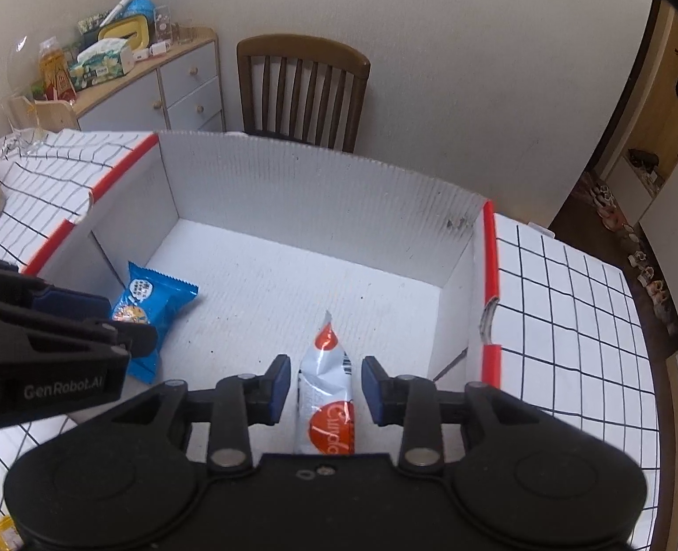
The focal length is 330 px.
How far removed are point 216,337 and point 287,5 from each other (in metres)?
0.962

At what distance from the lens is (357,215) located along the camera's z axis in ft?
0.839

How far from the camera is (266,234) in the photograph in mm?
299

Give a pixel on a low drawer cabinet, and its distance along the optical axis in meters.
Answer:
(175, 92), 0.739 meters

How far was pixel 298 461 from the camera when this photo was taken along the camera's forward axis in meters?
0.056

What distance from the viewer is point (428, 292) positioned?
28.7cm

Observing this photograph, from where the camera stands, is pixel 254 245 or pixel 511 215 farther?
pixel 511 215

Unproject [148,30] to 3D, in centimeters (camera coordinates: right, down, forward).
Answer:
(-55.6, -74.1, 64.7)

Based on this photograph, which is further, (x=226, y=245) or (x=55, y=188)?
(x=55, y=188)

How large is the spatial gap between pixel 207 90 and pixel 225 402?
43.29 inches

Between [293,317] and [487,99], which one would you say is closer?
[293,317]

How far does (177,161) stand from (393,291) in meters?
0.224

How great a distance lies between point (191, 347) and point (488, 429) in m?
0.227

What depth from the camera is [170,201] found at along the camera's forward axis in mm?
288

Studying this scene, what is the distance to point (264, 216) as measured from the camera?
11.07 inches

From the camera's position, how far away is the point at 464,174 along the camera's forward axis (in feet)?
3.395

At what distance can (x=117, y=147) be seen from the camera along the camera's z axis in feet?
1.296

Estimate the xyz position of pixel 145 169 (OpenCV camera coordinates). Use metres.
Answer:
(-0.162, -0.092, 0.233)

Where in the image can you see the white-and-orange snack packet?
[327, 399]
